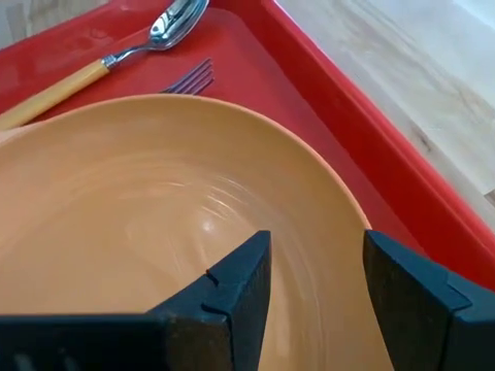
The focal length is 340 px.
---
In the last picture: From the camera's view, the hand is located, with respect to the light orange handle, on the right.
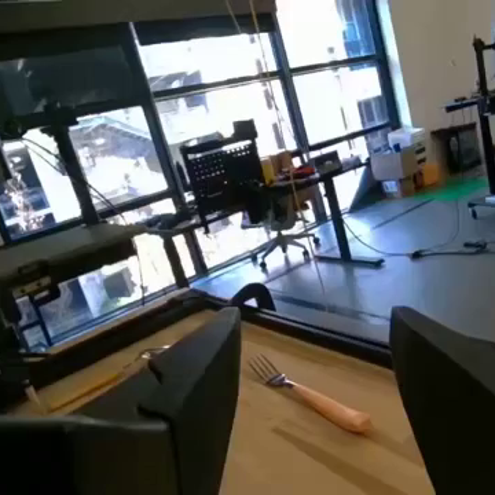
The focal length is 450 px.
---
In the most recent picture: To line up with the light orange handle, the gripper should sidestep right.
